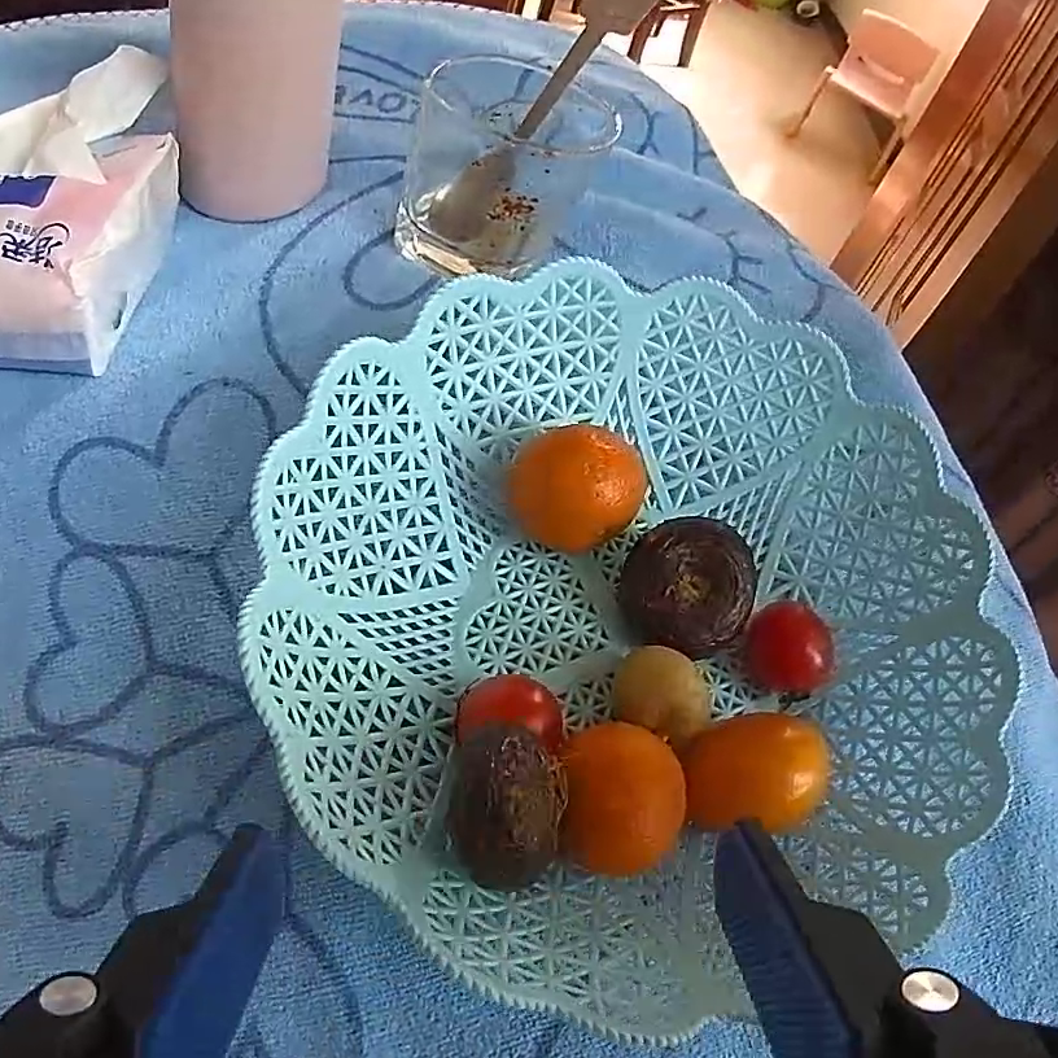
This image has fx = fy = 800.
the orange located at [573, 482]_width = 40 mm.
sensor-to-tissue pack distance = 198 mm.
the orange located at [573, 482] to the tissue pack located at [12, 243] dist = 196 mm.
